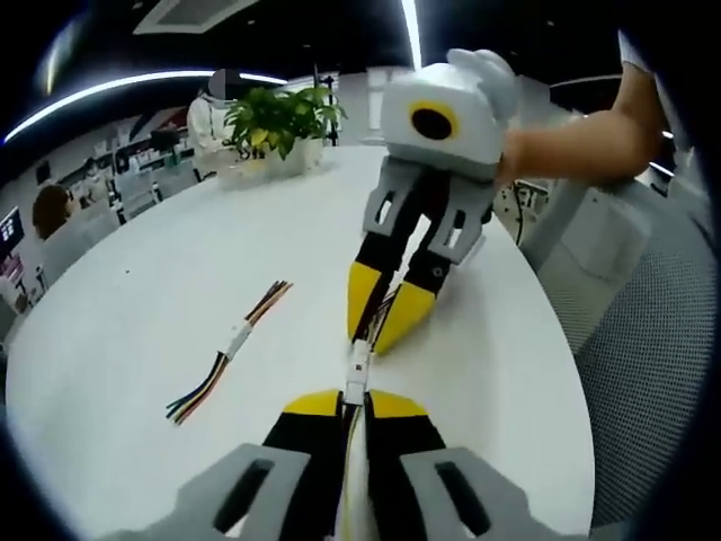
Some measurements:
Q: Pixel (197,116) is how far from the camera? I need it in millimetres. Digits only.
A: 936
Q: Need depth of pixel (308,117) from the camera. I need it in millimetres. Digits only.
A: 565
Q: Which is closer: pixel (292,206), the JST connector near (356,372)?
A: JST connector near (356,372)
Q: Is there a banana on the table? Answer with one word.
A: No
Q: Ranking pixel (303,106) and pixel (229,166) by distance from the camera, which comes out farther?
A: pixel (229,166)
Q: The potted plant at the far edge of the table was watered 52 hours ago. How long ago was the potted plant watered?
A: The potted plant was watered 52 hours ago.
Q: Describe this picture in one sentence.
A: Two grippers with yellow-and-black fingertips hold a small white wired connector over a white table, with another bundle of coloured wires lying to the left and a leafy plant at the far edge.
